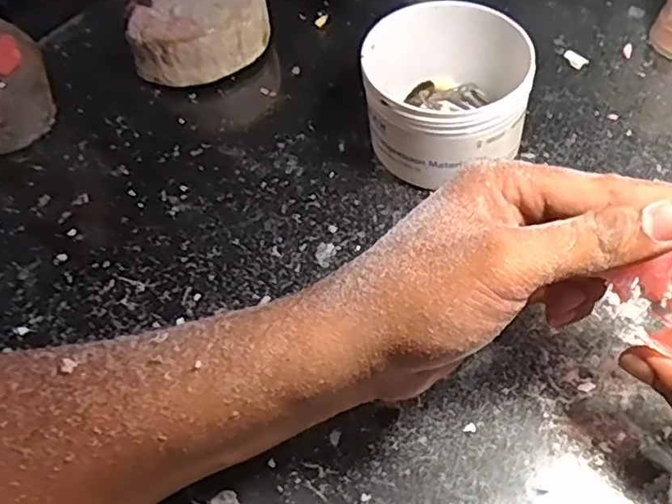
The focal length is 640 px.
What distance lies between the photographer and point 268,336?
0.757 ft

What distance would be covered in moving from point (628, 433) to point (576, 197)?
12.3 centimetres

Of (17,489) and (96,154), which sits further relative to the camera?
(96,154)

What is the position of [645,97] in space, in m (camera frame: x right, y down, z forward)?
(0.201, -0.101, 0.401)

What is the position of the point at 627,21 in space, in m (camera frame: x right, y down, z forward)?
(0.210, -0.165, 0.448)

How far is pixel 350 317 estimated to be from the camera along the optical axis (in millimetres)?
222

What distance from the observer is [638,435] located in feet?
0.893

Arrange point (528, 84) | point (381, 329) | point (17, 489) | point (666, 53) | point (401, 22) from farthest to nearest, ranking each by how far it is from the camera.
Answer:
point (666, 53), point (401, 22), point (528, 84), point (17, 489), point (381, 329)

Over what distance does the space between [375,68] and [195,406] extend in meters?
0.231

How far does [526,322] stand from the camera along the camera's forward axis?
315mm

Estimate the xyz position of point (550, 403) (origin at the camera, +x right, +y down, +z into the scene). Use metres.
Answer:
(0.102, 0.072, 0.287)

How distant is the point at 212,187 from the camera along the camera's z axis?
39.4cm

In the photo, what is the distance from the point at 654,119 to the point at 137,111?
329mm

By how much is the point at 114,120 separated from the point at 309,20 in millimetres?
152

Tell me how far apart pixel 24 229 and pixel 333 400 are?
239 millimetres

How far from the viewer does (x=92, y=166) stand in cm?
41.7

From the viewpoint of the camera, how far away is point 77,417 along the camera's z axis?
0.778 feet

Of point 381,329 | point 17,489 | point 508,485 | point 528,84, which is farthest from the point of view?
point 528,84

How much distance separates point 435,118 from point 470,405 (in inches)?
5.83

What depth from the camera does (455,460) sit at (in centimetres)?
27.8

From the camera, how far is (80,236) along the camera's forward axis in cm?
38.6

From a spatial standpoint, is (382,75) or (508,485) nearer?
(508,485)
